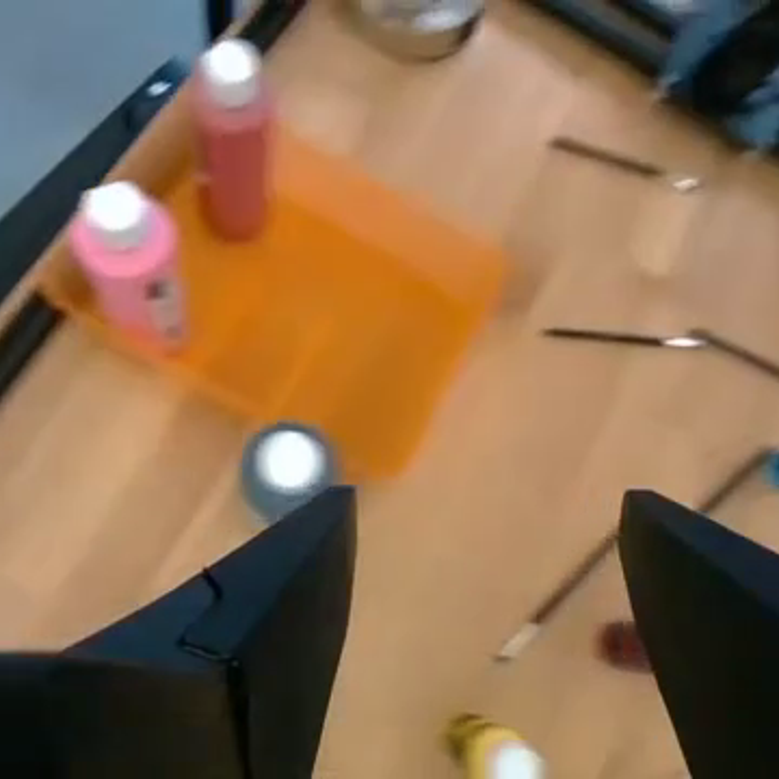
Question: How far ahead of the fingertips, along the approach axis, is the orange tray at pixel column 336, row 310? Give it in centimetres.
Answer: I'd say 42.0 centimetres.

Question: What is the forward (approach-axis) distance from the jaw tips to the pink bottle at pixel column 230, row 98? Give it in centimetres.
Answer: The pink bottle at pixel column 230, row 98 is 32.0 centimetres ahead.

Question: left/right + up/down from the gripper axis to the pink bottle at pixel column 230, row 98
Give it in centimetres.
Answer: Move the gripper 11.7 centimetres left and 7.9 centimetres up.

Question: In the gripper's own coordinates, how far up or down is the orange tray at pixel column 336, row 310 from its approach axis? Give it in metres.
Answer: The up/down offset of the orange tray at pixel column 336, row 310 from the tool axis, in gripper coordinates, is 0.063 metres down.

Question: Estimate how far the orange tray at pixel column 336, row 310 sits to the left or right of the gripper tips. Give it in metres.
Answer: Just about 0.076 metres left.

